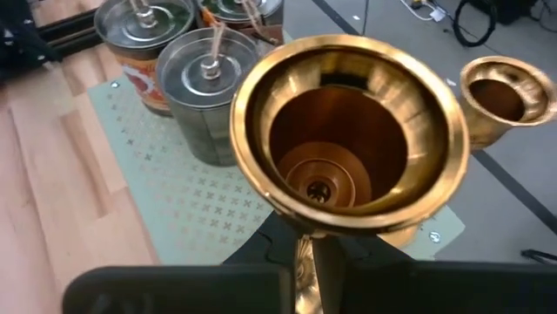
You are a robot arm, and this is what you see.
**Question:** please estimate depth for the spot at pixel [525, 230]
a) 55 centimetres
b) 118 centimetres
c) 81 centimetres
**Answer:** b

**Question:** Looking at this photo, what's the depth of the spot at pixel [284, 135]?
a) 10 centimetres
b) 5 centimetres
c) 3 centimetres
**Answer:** a

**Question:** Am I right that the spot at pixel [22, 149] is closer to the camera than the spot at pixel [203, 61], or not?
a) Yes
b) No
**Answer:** b

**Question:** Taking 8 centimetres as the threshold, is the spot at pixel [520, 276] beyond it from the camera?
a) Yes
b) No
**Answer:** b

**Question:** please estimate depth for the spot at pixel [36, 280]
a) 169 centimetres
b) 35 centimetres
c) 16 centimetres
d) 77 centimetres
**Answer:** b

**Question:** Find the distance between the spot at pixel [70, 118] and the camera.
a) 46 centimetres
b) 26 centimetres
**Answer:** a

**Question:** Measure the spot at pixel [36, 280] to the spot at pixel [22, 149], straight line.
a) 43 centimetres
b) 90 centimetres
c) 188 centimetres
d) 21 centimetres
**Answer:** d

